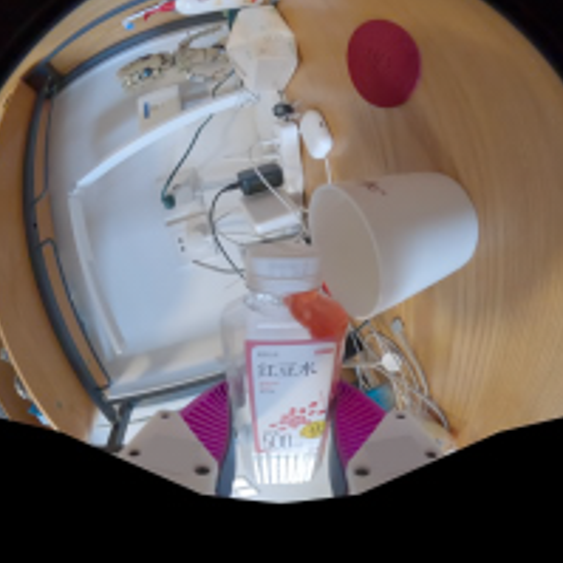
Looking at this photo, what's the depth of the surface at 91,386 (cm)? Roughly is fine. Answer in a sentence. Seen from the camera, the surface at 91,386 lies at a depth of 32 cm.
i need the depth for the surface at 111,431
Use cm. Roughly is fine. Answer in a sentence. The picture puts the surface at 111,431 at a depth of 33 cm.
For the log: distance between the surface at 106,301 and the surface at 210,196 (cm)? Roughly is fine. Answer in a sentence. The straight-line distance between the surface at 106,301 and the surface at 210,196 is 26 cm.
Is the surface at 405,329 farther from the camera than the surface at 210,196, or is it the other way around? Answer in a sentence. Given the surface at 405,329 and the surface at 210,196, the farther one from the lens is the surface at 210,196.
